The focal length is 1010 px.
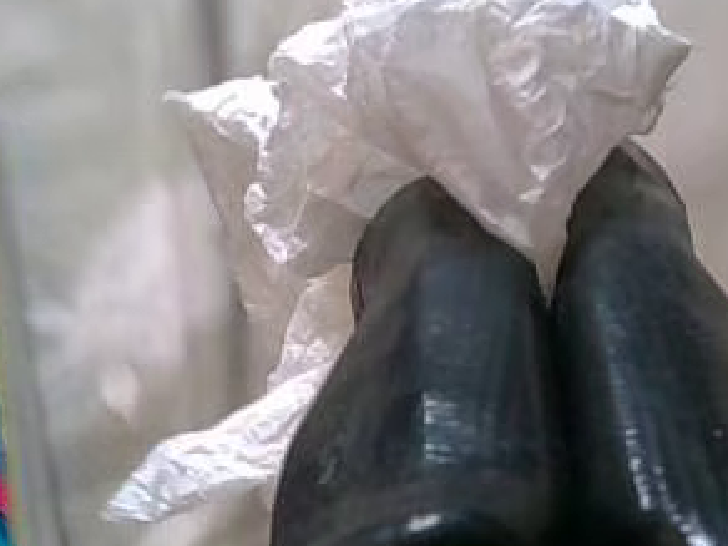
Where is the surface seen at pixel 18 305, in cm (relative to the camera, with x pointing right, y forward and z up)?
(-6.7, 20.9, -0.7)

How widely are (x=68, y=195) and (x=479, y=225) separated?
0.538 ft

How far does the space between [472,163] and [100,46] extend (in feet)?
0.589

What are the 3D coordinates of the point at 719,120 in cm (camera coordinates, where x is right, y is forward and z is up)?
(6.9, 19.1, 3.0)

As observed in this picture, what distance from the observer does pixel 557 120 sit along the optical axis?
0.243ft

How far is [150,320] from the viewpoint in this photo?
8.08 inches

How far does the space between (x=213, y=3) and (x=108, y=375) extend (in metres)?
0.087

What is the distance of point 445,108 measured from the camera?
7.6 centimetres

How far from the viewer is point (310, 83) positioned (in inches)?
3.60

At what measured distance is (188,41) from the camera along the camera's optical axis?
0.230 meters

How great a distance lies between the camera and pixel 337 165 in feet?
0.296

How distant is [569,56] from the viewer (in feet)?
0.248

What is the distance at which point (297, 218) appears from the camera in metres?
0.100

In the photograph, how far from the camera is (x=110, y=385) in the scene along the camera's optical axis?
20.1 cm

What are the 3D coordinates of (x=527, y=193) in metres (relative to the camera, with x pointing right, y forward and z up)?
(0.012, 0.072, 0.006)
